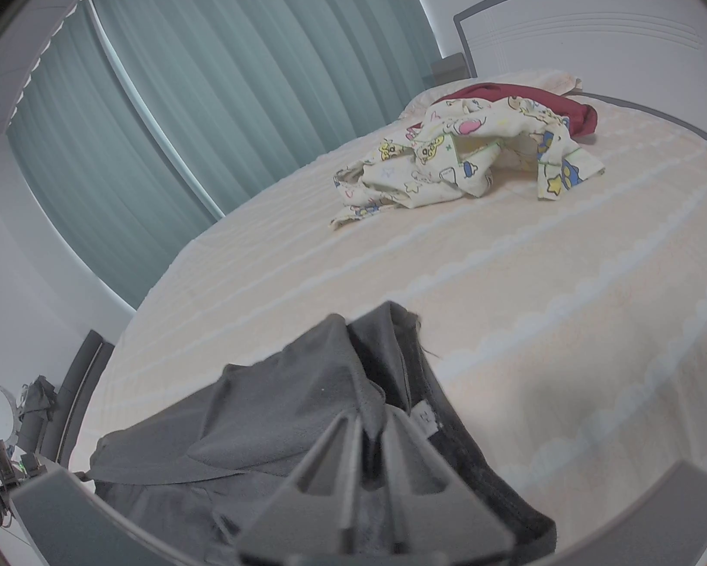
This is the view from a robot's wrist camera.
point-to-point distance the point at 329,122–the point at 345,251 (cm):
135
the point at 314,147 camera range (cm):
130
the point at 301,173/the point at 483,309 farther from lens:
point at 301,173
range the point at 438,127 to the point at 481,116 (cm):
6
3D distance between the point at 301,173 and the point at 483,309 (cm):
98
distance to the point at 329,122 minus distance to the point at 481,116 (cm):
103
